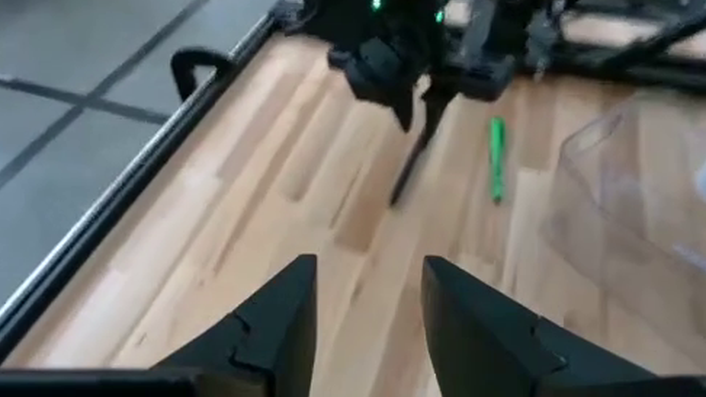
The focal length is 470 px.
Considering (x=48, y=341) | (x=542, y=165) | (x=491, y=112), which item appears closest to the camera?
(x=48, y=341)

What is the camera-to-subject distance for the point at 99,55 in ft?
8.078

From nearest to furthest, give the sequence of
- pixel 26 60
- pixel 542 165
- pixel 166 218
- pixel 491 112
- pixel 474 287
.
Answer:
1. pixel 474 287
2. pixel 166 218
3. pixel 542 165
4. pixel 491 112
5. pixel 26 60

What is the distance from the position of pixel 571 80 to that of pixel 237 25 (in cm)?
232.3

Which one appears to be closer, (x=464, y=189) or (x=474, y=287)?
(x=474, y=287)

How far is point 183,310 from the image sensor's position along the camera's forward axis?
44.0 cm

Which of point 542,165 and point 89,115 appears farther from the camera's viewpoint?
point 89,115

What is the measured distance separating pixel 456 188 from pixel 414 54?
19.7 cm

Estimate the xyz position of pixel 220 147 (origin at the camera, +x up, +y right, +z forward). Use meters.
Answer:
(0.065, -0.170, 0.593)

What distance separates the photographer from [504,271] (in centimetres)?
46.9

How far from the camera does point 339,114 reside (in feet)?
2.088

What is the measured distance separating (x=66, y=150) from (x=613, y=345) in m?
2.157

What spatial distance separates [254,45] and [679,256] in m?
0.621

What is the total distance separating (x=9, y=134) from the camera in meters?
2.046

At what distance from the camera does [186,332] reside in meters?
0.424

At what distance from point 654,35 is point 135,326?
703 mm

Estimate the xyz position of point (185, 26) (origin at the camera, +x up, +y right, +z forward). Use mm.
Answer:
(978, -960, 2637)

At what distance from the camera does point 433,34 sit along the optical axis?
38.8 cm

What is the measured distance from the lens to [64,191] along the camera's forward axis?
5.901ft

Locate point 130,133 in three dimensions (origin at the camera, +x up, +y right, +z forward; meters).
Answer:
(0.288, -0.984, 2.028)

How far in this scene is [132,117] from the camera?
2100 mm

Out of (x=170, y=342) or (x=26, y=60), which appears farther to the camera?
(x=26, y=60)

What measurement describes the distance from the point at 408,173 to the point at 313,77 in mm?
238
